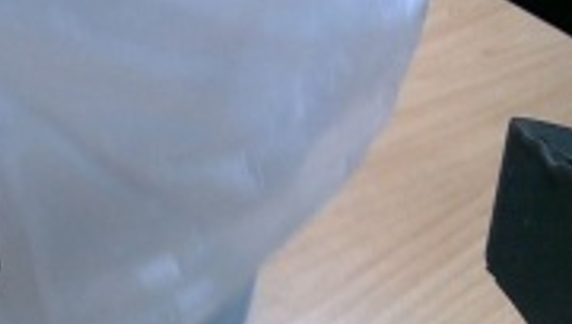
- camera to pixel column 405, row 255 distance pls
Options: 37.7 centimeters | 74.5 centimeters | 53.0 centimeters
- 37.7 centimeters
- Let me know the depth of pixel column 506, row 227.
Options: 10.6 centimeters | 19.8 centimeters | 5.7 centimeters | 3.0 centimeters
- 10.6 centimeters
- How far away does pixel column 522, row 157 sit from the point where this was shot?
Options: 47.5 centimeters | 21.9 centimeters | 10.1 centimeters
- 10.1 centimeters
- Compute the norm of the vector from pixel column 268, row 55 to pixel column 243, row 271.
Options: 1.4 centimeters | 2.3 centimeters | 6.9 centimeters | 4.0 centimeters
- 6.9 centimeters
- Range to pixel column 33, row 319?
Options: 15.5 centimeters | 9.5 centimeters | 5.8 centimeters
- 15.5 centimeters
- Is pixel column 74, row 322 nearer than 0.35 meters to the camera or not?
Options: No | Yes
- Yes
